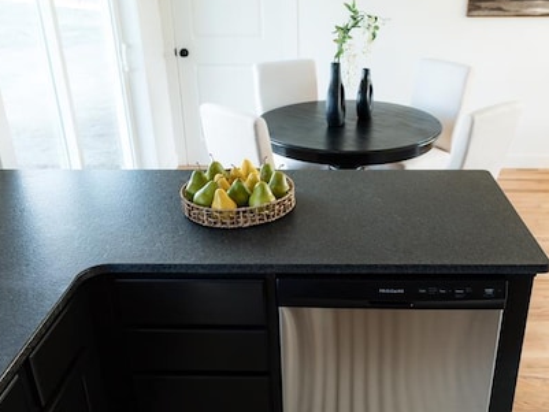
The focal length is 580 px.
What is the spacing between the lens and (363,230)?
1630 millimetres

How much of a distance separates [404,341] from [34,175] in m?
1.42

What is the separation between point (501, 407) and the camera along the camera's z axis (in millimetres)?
1604

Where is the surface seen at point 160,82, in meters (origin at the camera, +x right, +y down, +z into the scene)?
(-0.83, -0.90, 4.39)

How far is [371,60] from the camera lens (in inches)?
173

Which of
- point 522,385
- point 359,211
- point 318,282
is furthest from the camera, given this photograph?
point 522,385

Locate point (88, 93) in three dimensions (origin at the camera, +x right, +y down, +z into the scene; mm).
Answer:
(-1061, -642, 3450)

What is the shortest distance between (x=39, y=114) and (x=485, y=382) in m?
2.33

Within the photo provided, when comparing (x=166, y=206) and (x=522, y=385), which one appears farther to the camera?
(x=522, y=385)

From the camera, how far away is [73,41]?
10.6 ft

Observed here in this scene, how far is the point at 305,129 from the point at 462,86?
107cm

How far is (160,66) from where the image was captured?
14.4 ft

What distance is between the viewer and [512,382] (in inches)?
61.8

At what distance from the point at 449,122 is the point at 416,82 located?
0.39 m

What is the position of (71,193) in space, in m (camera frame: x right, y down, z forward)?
(-0.66, -0.04, 1.98)

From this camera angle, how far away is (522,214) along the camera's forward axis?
3746 mm

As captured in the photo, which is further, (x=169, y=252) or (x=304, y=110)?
(x=304, y=110)

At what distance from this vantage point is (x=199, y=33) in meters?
4.46

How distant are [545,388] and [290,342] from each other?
1.31m

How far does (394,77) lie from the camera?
4420 millimetres

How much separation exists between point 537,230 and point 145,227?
2707 mm

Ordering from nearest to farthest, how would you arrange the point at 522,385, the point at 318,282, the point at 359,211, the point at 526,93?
the point at 318,282 → the point at 359,211 → the point at 522,385 → the point at 526,93
